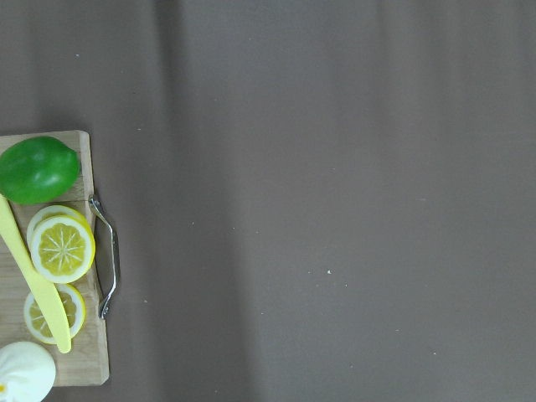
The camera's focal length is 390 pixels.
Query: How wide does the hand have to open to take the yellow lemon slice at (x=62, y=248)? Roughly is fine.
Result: Approximately 6 cm
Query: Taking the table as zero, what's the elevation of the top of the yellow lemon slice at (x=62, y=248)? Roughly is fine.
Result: Approximately 3 cm
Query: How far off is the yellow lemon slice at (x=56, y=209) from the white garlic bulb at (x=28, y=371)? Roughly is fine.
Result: Approximately 14 cm
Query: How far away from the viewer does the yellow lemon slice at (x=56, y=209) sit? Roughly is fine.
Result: Approximately 35 cm
